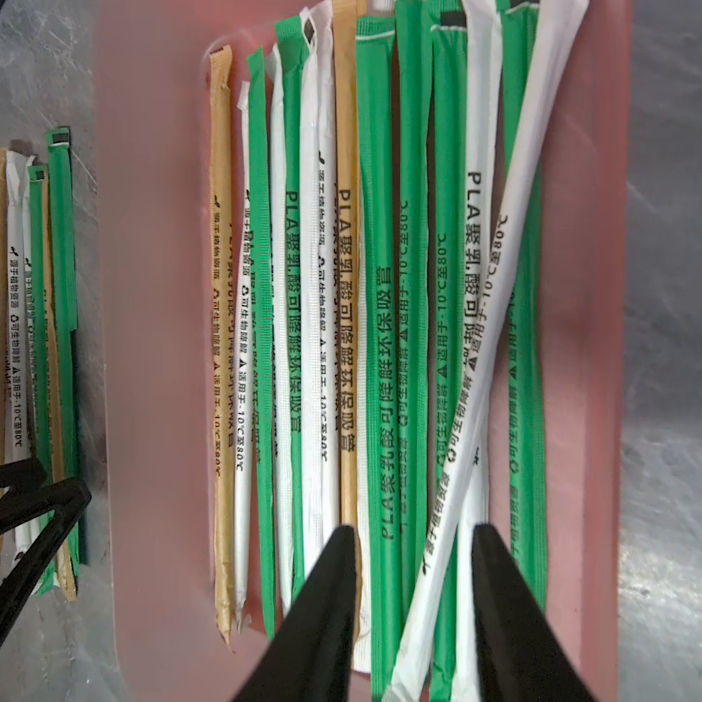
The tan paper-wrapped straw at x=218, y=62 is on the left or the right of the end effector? Left, I think.
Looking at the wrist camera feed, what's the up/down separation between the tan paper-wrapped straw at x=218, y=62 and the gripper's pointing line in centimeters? Move 8.7 cm up.
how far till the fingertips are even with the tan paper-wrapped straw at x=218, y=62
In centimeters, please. Around 15.4 cm forward.
